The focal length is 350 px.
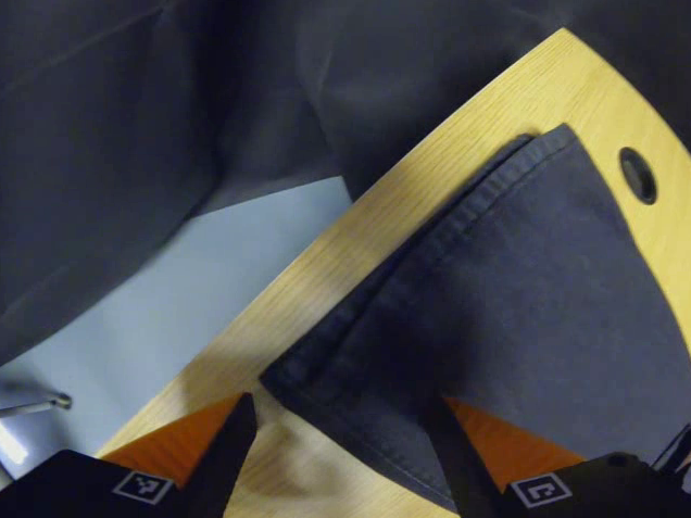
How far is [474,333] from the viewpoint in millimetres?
150

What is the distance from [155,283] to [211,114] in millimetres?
641

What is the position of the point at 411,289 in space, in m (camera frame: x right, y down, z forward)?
(0.029, 0.015, 0.149)

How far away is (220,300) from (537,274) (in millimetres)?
966

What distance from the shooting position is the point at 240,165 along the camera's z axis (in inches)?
30.34

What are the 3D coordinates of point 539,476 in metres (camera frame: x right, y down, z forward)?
(0.057, 0.072, 0.071)

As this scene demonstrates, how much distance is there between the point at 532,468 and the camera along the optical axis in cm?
7.8

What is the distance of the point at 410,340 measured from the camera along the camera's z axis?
5.77 inches

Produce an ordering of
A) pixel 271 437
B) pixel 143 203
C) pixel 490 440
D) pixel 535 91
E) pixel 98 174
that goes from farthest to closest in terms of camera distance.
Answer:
1. pixel 143 203
2. pixel 98 174
3. pixel 535 91
4. pixel 271 437
5. pixel 490 440

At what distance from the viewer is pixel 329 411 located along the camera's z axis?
138 mm

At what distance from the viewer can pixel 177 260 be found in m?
0.97

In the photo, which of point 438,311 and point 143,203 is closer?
point 438,311

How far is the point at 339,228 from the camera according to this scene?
0.15 meters

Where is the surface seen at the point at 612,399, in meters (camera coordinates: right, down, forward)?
(0.168, 0.100, 0.154)

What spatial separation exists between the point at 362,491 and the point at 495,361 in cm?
10.0

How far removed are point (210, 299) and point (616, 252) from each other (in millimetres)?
1007

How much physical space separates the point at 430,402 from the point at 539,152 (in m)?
0.16

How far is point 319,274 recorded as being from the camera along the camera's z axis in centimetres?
14.8

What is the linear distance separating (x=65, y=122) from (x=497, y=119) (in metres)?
0.49

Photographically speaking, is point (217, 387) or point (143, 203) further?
point (143, 203)

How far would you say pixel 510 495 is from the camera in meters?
0.07

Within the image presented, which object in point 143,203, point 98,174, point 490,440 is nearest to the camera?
point 490,440

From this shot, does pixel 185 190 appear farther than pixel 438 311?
Yes
